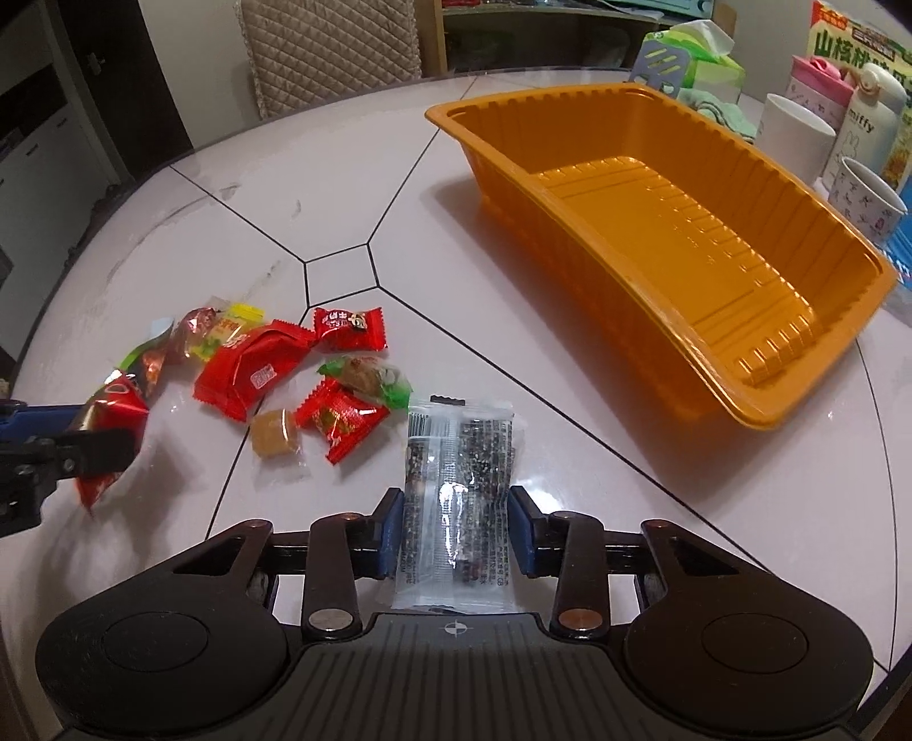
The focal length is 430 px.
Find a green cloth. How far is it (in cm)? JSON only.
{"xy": [727, 114], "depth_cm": 34.3}
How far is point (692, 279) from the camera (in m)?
0.237
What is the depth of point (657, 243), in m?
0.256
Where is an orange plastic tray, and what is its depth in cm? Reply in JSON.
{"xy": [663, 219], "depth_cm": 26.9}
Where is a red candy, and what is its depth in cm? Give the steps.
Location: (343, 330)
Edges: (314, 330), (385, 330)
Apparent span = 385 − 314 = 71 px
Actual span ≈ 3.7 cm
Depth = focal length × actual span / apparent span = 430 × 3.7 / 71 = 22.4 cm
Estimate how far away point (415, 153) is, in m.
0.339
